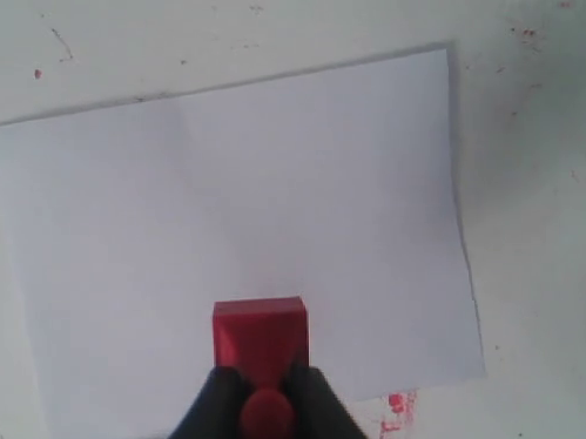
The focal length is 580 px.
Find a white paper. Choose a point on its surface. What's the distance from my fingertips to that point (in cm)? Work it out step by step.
Where the fingertips would meet: pixel (264, 409), depth ≈ 12.0 cm
White paper: pixel (234, 200), depth ≈ 18.3 cm
Ahead = object depth - fingertip depth = 18.3 - 12.0 = 6.3 cm
Right of the fingertips ≈ -0.9 cm
Down from the fingertips ≈ -5.0 cm
Straight-line distance = sqrt(ahead^2 + right^2 + down^2) = sqrt(6.3^2 + (-0.9)^2 + (-5.0)^2) = 8.1 cm
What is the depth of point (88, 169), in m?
0.182
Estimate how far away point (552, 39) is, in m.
0.181
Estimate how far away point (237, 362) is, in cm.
11.6
